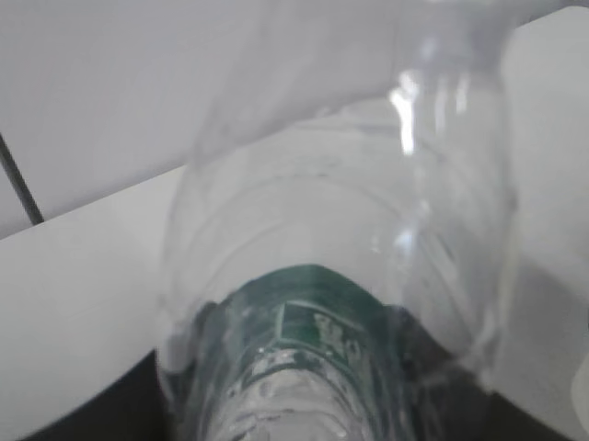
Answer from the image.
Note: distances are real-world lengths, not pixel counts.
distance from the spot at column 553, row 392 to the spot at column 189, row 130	0.31 metres
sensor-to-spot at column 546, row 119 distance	0.46 metres
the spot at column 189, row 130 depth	0.38 metres
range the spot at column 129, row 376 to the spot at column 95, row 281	0.24 metres
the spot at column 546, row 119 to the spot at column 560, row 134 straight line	0.03 metres
